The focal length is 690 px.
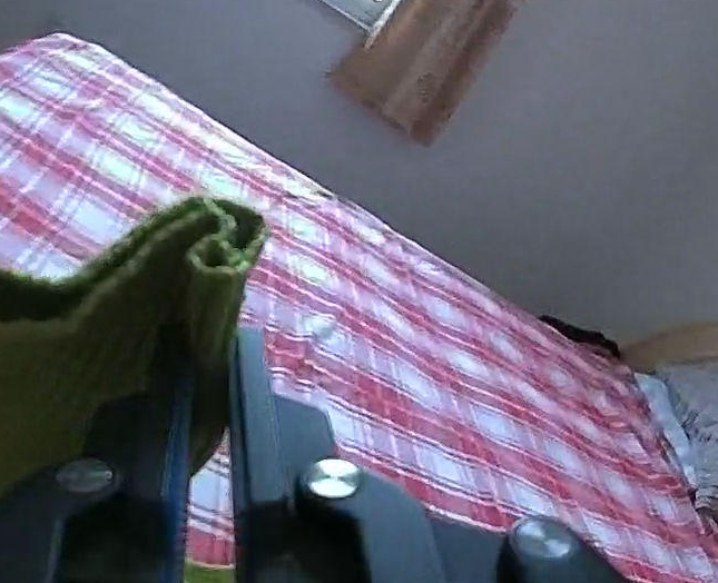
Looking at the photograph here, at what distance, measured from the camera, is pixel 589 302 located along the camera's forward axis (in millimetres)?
2517

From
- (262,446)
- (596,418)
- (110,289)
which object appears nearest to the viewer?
(262,446)

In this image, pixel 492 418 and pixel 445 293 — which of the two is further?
pixel 445 293

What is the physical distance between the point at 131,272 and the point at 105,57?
123.5 cm

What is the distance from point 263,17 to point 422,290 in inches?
45.61

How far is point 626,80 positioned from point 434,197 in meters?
0.794

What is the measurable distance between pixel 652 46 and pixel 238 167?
1.686 m

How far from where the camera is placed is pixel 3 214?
0.575 meters

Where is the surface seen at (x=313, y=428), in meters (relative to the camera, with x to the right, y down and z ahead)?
(-0.006, 0.019, 0.092)

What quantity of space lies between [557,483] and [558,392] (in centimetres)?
37.7

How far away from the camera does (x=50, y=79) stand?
36.03 inches

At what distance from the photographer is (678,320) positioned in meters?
2.060

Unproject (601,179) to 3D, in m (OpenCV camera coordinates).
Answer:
(0.878, -0.361, 2.305)

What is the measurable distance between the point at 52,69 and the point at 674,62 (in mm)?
2062

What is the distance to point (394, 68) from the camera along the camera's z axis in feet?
6.523

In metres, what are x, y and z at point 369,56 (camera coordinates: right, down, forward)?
(0.045, -0.715, 2.005)

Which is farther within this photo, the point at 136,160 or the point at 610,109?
the point at 610,109

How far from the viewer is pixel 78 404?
0.106 meters

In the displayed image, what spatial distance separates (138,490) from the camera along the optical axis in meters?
0.075

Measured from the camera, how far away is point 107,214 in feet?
2.368

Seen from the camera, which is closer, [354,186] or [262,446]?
[262,446]

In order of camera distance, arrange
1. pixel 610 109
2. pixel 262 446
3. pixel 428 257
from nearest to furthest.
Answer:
pixel 262 446 < pixel 428 257 < pixel 610 109

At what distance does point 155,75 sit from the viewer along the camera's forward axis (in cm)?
197.8
